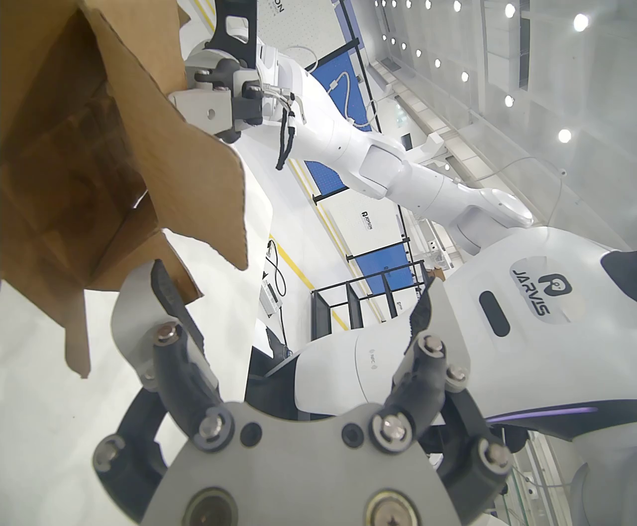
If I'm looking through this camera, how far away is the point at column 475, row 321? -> 34.3 cm.
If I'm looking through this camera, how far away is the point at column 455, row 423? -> 7.3 cm.
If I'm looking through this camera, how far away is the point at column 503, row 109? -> 386.2 cm.
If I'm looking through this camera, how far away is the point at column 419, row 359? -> 7.9 cm.
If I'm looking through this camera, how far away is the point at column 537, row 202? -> 377.5 cm.
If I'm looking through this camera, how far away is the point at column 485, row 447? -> 6.2 cm.
